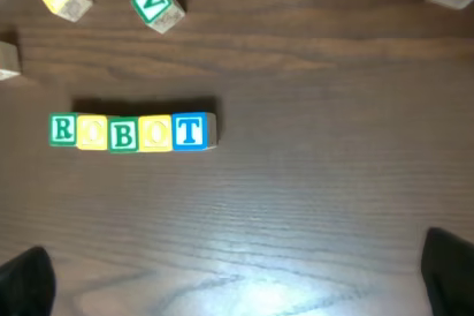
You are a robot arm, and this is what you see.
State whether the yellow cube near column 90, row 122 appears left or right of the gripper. left
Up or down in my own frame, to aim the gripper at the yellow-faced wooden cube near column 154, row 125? down
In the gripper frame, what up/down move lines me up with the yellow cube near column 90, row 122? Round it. down: 6 cm
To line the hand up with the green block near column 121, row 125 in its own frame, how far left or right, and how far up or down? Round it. left: 9 cm, down: 6 cm
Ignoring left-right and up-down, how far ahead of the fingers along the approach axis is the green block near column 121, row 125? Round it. about 22 cm
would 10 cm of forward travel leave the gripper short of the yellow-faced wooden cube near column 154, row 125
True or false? true
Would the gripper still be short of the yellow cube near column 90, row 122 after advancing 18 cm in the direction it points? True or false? true
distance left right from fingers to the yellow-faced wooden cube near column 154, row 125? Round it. left: 6 cm
